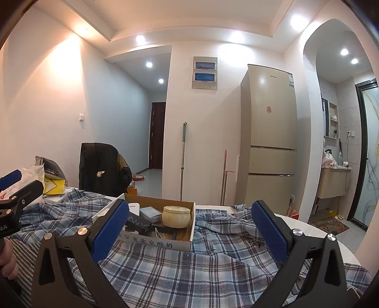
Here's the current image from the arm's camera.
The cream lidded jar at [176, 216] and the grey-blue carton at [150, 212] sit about 0.3 ft from each other.
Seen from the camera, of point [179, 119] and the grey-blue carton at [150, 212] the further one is point [179, 119].
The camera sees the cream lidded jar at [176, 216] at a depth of 1.1 ft.
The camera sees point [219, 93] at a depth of 5.5 ft.
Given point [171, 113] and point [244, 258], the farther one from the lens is point [171, 113].
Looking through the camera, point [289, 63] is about 4.5 ft away.
